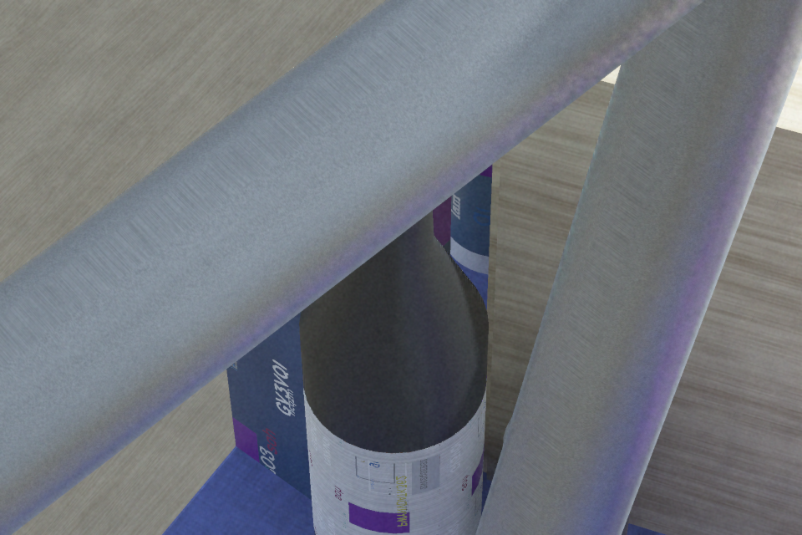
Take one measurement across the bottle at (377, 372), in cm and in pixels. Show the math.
Real size ≈ 7.4 cm
Edges: (302, 372), (486, 372)
Size in pixels = 486 − 302 = 184 px
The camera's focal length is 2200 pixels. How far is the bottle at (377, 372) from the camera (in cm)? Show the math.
Distance from the camera = focal length × real size / size in pixels = 2200 × 7.4 / 184 = 88.5 cm
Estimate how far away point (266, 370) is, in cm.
98.7
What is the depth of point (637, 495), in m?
1.018
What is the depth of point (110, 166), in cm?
226.2
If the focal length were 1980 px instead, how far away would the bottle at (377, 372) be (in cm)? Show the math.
Distance from the camera = focal length × real size / size in pixels = 1980 × 7.4 / 184 = 79.6 cm
